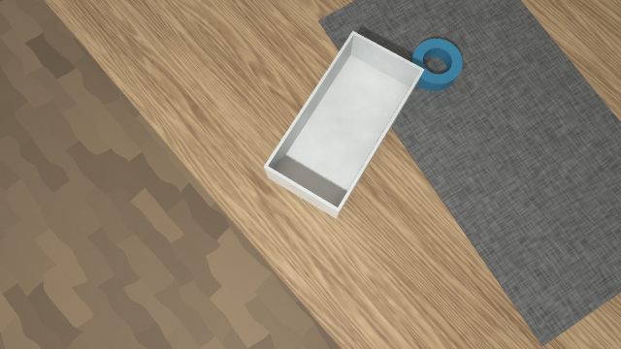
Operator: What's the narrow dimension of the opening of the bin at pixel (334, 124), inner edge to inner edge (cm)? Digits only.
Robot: 7.9
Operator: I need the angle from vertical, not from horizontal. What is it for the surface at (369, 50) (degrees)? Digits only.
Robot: 0
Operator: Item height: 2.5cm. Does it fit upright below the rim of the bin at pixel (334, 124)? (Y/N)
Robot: Y
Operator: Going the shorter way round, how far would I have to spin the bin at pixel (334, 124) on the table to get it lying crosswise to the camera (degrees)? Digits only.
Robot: 59
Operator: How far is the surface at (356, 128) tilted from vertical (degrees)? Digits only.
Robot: 90
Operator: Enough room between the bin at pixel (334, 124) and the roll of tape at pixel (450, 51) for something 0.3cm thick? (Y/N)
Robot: Y
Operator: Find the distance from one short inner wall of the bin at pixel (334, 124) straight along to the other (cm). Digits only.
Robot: 16.8
